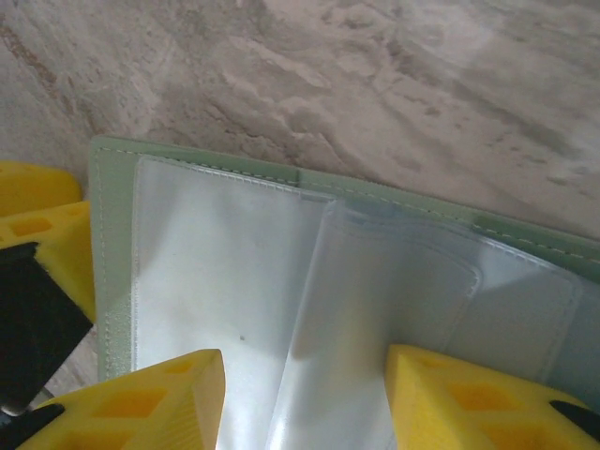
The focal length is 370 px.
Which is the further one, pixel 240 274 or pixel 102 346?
pixel 102 346

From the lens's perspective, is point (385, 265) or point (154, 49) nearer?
point (385, 265)

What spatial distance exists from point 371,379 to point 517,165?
62 mm

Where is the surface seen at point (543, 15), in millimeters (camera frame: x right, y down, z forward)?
(44, -39, 67)

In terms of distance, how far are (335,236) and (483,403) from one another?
4.6cm

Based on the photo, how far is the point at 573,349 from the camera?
2.85 inches

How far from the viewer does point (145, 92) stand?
124mm

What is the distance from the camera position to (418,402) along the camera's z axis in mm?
71

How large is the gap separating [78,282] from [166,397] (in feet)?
0.22

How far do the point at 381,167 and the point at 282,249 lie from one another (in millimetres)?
32

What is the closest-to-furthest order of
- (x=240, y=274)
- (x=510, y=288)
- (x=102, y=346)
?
1. (x=510, y=288)
2. (x=240, y=274)
3. (x=102, y=346)

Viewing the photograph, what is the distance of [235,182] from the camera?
0.10m

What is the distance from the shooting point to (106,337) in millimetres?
125

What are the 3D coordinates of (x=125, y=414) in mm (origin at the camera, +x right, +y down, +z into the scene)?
(-35, 38, 72)

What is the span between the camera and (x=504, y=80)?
0.07 meters

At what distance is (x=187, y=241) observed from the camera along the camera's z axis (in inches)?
4.21

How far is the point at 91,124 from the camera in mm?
144

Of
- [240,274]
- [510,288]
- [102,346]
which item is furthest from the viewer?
[102,346]

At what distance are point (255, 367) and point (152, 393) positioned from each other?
0.144 ft

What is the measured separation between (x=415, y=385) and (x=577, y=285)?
0.04 metres

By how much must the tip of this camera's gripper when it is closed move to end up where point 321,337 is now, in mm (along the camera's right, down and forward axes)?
(4, -6, 2)

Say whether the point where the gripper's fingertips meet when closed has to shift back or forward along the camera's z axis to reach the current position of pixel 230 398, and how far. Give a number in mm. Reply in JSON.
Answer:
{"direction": "forward", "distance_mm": 26}

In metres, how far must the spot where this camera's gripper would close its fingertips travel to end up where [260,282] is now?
0.03

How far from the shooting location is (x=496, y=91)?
7.3 centimetres

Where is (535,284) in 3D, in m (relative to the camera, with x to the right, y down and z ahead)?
(0.047, 0.012, 0.073)

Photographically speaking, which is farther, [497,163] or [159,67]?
[159,67]

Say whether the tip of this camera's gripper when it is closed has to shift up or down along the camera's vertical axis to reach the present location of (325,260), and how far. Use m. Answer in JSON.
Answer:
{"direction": "up", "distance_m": 0.027}
